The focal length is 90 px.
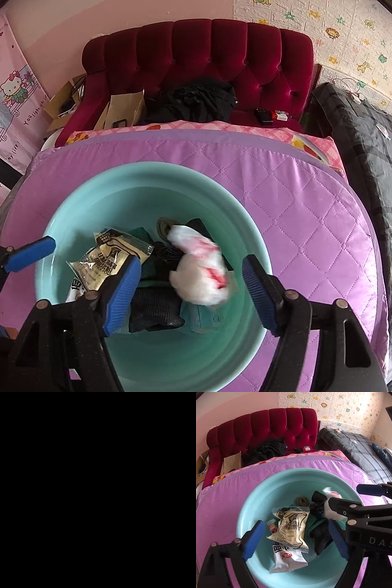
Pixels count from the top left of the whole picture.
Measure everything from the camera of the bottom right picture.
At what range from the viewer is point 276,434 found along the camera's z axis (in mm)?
824

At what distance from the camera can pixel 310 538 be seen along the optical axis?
0.160 metres

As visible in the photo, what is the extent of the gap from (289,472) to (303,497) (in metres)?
0.079

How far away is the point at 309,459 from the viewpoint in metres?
0.364

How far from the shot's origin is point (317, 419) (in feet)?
2.692

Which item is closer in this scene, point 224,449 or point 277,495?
point 277,495

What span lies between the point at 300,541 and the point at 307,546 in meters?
0.019

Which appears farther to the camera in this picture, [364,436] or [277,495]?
[364,436]

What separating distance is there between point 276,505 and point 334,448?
41.35 inches

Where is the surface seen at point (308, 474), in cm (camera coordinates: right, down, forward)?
(3.4, -3.7, 21.2)

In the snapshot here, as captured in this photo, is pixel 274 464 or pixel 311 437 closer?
pixel 274 464

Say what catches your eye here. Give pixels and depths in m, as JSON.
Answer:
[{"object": "little red wrapped sweet", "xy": [272, 526], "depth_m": 0.171}, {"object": "beige milk powder packet", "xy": [291, 527], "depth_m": 0.151}, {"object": "dark knitted cloth", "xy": [321, 539], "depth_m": 0.143}, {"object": "white snack packet", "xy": [288, 559], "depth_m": 0.120}, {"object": "big teal basin", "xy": [249, 512], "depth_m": 0.161}]

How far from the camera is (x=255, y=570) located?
99 millimetres

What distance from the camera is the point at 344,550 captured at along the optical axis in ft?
0.202

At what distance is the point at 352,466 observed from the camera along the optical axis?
356 millimetres

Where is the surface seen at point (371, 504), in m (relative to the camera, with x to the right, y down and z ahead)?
(0.295, 0.049, 0.259)

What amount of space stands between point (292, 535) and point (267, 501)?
9.8cm

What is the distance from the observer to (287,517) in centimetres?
16.5
